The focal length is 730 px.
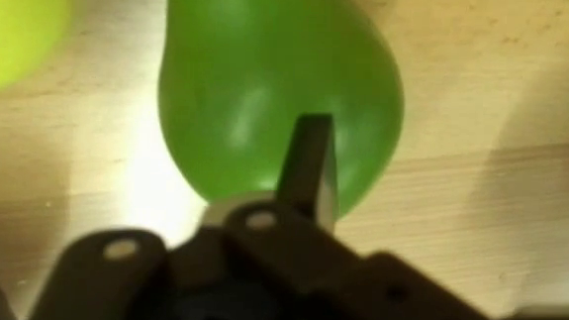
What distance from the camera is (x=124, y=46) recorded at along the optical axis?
0.221 m

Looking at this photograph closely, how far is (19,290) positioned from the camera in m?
0.287

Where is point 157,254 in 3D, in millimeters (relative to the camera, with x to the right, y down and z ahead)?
(-17, 13, 108)

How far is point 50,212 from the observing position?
26.2 cm

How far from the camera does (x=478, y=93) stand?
230mm

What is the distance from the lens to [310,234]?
0.353 ft

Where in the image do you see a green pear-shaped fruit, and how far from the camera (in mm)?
(251,31), 165 mm

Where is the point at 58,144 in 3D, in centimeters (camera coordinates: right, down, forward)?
(-6.9, -0.5, 24.4)

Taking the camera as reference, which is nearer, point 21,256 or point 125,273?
point 125,273

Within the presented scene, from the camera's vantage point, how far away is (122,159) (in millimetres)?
248

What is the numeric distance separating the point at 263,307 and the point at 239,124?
0.064 metres

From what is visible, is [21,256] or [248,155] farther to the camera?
[21,256]

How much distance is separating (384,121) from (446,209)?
0.322 feet

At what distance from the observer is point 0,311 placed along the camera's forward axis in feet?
0.846

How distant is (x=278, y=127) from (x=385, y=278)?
0.082 meters

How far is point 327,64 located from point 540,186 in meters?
0.126

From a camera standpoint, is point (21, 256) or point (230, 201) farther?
point (21, 256)

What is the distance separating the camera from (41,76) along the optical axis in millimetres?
229
